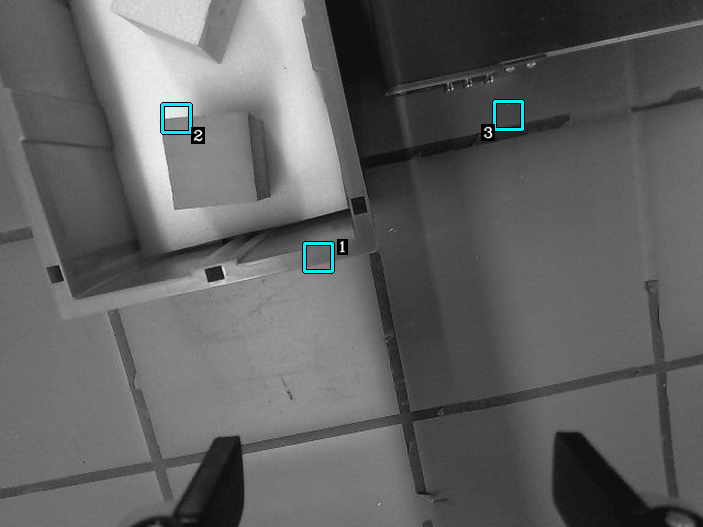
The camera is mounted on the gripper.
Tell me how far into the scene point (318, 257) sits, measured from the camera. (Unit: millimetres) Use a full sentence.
The estimated depth of point (318, 257) from the camera is 303 mm.
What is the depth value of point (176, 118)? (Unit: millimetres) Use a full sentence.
The estimated depth of point (176, 118) from the camera is 330 mm.
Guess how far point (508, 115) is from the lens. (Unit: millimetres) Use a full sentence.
The range from the camera to point (508, 115) is 421 mm.
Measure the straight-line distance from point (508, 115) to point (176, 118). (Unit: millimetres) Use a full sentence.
Between point (508, 115) and point (176, 118), the distance is 262 mm.
